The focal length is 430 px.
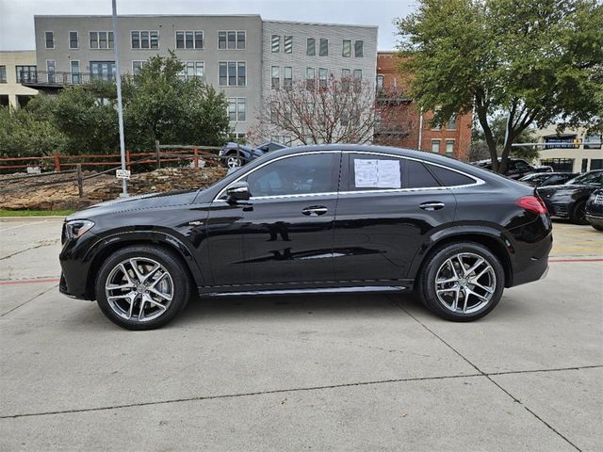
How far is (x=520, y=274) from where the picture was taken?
4.34 meters

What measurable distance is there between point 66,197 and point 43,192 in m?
1.13

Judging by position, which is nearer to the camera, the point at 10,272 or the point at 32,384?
the point at 32,384

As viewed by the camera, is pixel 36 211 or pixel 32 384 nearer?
pixel 32 384

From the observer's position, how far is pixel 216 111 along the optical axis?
2533 cm

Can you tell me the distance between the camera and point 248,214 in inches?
161

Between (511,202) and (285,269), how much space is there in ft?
7.71

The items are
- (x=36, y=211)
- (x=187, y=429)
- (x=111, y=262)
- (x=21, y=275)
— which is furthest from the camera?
(x=36, y=211)

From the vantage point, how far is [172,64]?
31016 millimetres

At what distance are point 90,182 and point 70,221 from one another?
15.3m

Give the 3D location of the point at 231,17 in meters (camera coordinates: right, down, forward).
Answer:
(-7.51, -22.32, 46.03)

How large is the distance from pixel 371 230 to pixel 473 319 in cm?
138

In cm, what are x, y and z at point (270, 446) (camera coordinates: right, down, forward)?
(-17, 124, 241)

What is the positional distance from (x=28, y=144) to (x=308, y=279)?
32795 mm

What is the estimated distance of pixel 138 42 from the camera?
46688 mm

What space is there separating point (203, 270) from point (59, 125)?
25.2 m

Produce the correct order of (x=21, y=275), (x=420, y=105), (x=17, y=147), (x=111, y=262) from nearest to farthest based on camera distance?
1. (x=111, y=262)
2. (x=21, y=275)
3. (x=420, y=105)
4. (x=17, y=147)

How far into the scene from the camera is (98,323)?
173 inches

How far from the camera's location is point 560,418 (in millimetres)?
2672

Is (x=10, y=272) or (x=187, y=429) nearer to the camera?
(x=187, y=429)

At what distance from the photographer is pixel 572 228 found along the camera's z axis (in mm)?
12016

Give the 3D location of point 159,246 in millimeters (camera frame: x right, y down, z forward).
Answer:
(-1364, 195, 4141)

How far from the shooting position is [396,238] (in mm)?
4203
